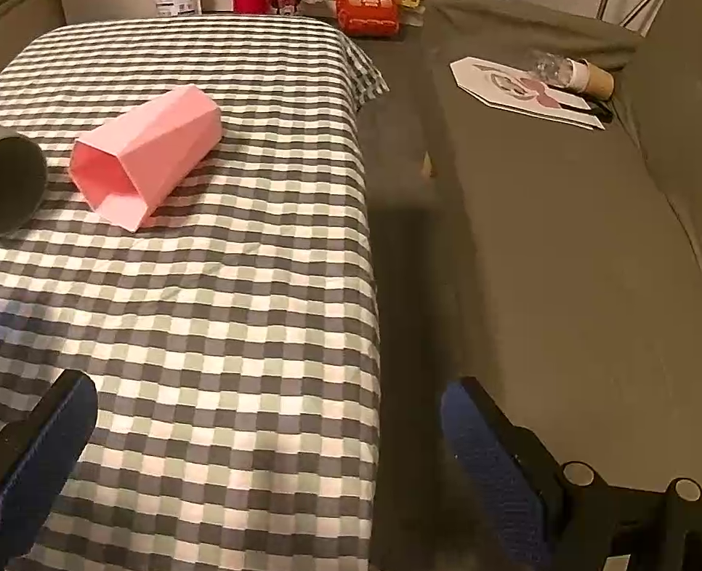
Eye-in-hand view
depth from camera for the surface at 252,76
~378 millimeters
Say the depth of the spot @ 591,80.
~861 millimeters
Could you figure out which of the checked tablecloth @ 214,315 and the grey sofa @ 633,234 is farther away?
the grey sofa
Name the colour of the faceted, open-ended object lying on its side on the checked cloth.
Pink
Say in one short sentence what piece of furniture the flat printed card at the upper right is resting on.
The flat printed card is on the sofa.
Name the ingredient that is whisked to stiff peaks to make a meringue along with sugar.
Egg whites
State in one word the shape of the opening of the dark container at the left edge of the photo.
Round
